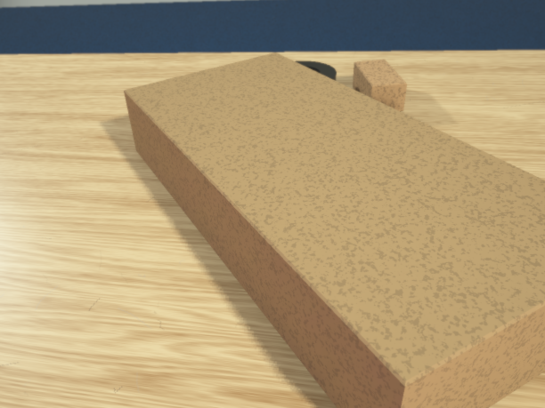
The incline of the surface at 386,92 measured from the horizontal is 90 degrees.
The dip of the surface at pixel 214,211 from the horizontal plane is 90 degrees.
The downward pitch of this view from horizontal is 35 degrees.
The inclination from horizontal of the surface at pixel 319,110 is 0 degrees.
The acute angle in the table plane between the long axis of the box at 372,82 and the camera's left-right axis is 84 degrees.
